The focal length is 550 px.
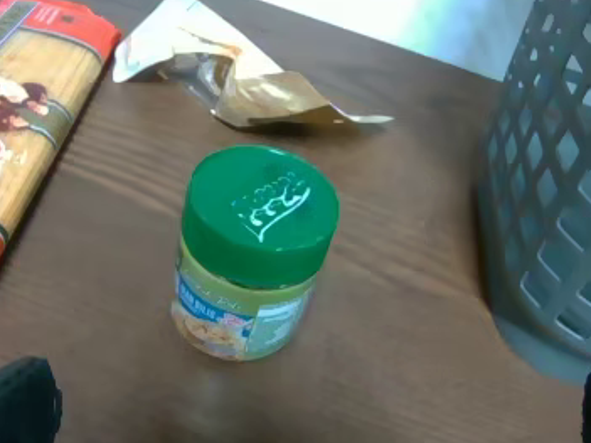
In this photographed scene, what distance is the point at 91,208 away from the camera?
0.319 m

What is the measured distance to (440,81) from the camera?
1.826 ft

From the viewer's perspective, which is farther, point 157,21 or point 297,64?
point 297,64

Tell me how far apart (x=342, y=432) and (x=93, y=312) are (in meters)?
0.132

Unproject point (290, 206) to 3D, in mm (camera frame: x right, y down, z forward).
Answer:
(-2, -7, 231)

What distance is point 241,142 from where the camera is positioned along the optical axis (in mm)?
400

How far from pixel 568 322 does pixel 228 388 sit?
0.178 metres

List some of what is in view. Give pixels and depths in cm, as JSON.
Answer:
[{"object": "green-lidded jar", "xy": [258, 251], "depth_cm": 21.1}]

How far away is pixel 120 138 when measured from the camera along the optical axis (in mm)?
370

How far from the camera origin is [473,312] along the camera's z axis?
33.1cm

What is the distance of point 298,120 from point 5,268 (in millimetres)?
213

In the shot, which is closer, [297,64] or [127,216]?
[127,216]

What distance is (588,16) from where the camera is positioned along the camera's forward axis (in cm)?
25.6

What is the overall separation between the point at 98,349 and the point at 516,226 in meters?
0.230

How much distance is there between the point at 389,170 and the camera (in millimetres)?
418

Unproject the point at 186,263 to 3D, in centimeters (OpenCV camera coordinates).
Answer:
(-4.6, 1.8, 23.4)

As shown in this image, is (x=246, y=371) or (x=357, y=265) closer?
(x=246, y=371)

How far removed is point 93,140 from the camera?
0.362 meters
